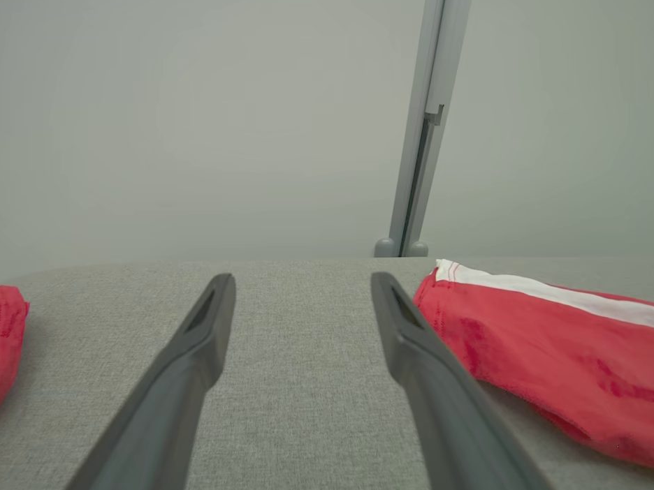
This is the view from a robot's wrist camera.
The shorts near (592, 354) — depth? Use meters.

0.233 m

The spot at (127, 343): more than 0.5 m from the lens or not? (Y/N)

N

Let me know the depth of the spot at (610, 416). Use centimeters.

18.0 cm

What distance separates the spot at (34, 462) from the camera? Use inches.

6.7 in

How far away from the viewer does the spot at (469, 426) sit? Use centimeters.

5.7 cm

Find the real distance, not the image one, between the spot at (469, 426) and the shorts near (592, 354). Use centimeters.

24.0 cm

